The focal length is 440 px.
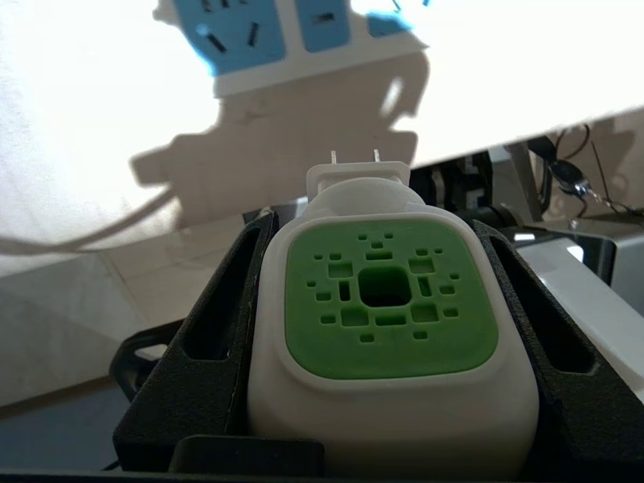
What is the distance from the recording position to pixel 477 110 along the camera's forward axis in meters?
0.216

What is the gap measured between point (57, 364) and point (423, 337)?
4.626 feet

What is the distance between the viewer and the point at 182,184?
217mm

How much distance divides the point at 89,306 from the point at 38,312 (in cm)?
12.6

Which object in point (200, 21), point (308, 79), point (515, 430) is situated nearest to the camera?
point (515, 430)

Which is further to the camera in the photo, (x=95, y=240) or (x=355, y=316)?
(x=95, y=240)

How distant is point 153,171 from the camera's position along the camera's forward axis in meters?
0.212

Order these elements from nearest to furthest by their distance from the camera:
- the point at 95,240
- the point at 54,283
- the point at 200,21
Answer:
the point at 200,21 → the point at 95,240 → the point at 54,283

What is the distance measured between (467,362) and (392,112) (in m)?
0.165

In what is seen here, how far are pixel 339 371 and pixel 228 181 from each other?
6.56 inches

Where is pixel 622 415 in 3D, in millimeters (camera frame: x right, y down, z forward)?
(47, 27, 66)

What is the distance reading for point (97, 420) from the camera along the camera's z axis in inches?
45.83

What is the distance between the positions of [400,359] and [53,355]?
4.556ft

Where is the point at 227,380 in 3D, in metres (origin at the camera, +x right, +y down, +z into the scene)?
(-0.016, 0.023, 0.073)

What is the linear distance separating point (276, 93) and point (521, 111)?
12.5cm

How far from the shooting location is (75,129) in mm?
198

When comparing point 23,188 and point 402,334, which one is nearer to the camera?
point 402,334

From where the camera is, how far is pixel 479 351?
0.228 feet

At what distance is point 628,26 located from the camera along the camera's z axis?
0.201m

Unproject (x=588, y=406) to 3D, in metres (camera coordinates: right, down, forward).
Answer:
(0.042, 0.026, 0.067)

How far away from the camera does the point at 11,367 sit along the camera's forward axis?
3.945 feet

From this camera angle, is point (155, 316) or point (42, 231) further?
point (155, 316)

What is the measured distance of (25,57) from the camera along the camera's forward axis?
7.18 inches
